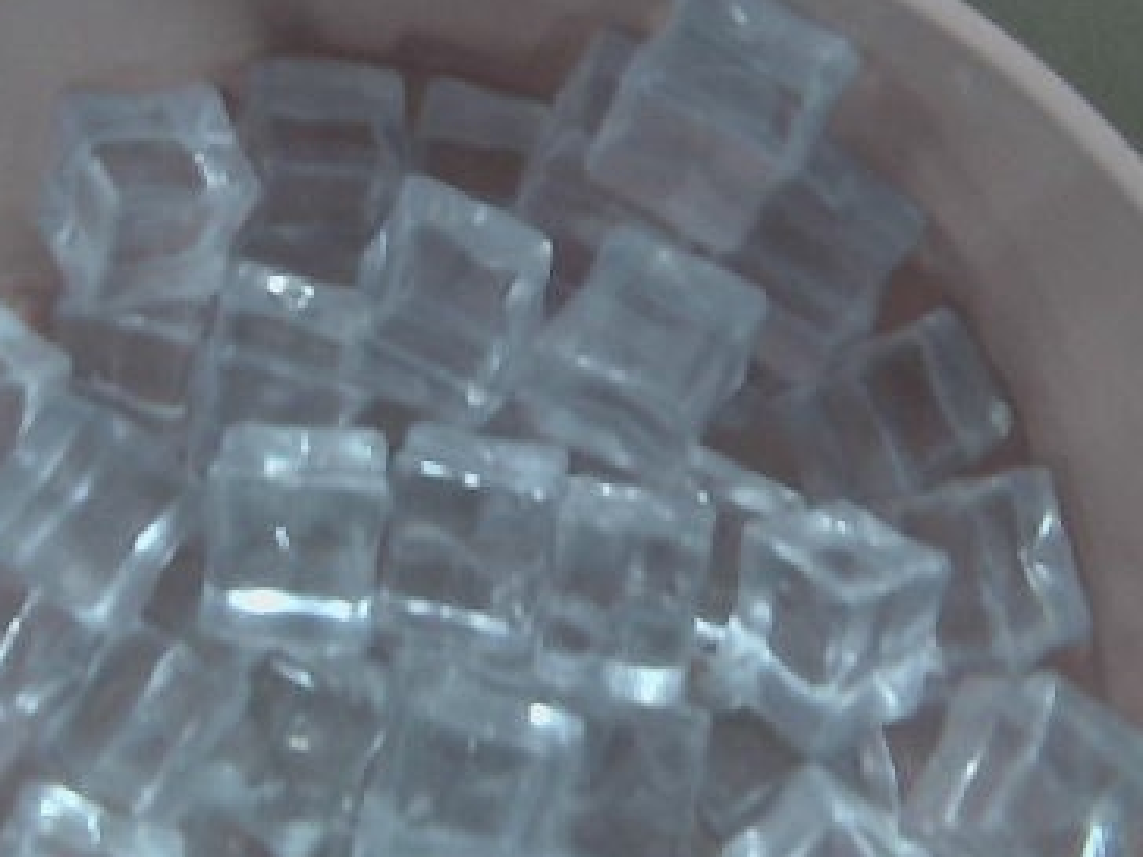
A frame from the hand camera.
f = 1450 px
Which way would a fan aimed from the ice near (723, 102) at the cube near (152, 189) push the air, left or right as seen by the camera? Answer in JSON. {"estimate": "left"}
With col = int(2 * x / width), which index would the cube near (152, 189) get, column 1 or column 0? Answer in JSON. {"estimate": "column 0"}
